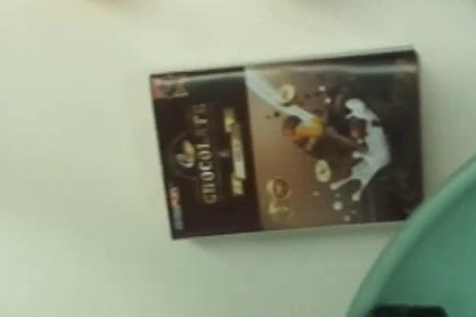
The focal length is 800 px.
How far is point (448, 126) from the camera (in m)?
0.243
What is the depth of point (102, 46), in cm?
24.0
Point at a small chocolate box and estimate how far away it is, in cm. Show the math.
Pixel: (288, 144)
Edges: (159, 159), (420, 133)
Span in pixels = sqrt((420 - 159)^2 + (159 - 133)^2) = 262 px
Actual span ≈ 7.4 cm
Depth = focal length * actual span / span in pixels = 800 * 7.4 / 262 = 22.6 cm
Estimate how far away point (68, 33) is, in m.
0.239
